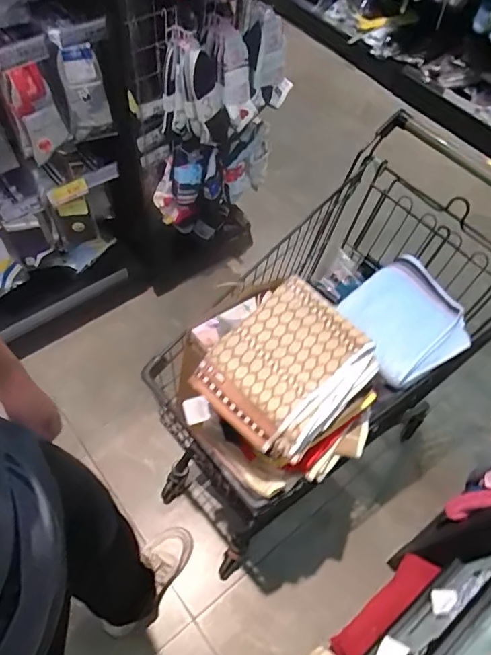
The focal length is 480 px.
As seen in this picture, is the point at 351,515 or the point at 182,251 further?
the point at 182,251

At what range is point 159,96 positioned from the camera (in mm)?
1125

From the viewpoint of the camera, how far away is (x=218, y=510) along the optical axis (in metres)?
1.37

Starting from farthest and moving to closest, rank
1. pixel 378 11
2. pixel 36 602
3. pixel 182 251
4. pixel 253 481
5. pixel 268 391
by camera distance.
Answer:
1. pixel 378 11
2. pixel 182 251
3. pixel 253 481
4. pixel 268 391
5. pixel 36 602

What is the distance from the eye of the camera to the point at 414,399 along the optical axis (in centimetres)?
101.1

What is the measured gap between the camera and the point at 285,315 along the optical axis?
67.6cm

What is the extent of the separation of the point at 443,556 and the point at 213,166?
43.84 inches

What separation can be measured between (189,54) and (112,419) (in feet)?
3.27

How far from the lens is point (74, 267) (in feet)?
5.17

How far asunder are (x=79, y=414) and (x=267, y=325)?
3.170 feet

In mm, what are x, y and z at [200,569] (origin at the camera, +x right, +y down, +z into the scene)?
(-118, 637, 1269)

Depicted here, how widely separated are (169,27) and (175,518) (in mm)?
1205

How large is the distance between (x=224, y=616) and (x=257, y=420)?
2.822ft

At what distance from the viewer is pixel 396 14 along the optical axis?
2.22m

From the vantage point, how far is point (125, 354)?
171.8 centimetres

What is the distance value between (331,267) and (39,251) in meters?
0.82

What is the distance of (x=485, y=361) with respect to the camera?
1593 millimetres

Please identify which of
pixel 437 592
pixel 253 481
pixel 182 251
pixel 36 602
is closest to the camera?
pixel 36 602

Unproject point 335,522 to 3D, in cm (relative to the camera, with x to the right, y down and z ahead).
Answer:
(26.4, 57.1, 140.8)

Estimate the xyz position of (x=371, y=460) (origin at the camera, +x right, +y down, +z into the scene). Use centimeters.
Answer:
(38.2, 40.2, 145.7)

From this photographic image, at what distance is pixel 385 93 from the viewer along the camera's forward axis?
2424 millimetres

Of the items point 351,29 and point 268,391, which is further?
point 351,29
